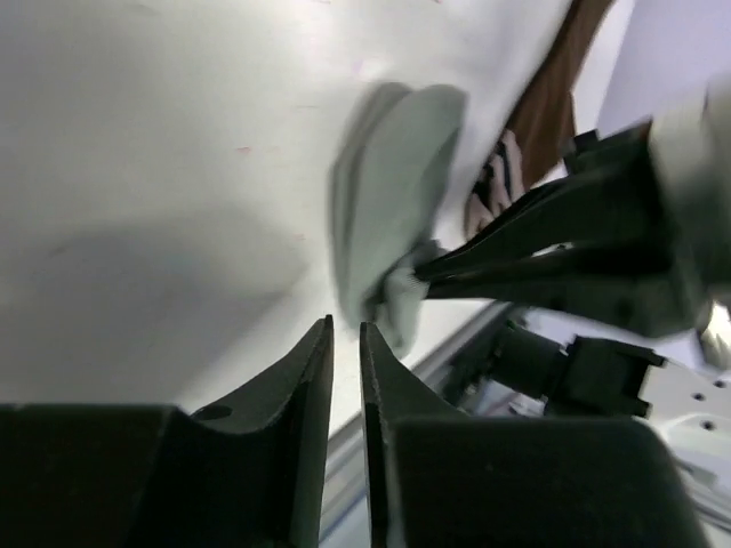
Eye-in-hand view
From the lens, the spot at (205, 45) is about 11.1cm away.
The camera is separated from the spot at (727, 155) by 12.1cm.
Measured from the camera, the spot at (509, 144) is 30.1cm away.
The spot at (509, 144) and the spot at (111, 72) sit about 26.1cm from each other.
The spot at (607, 57) has a depth from the camera of 49.4cm.
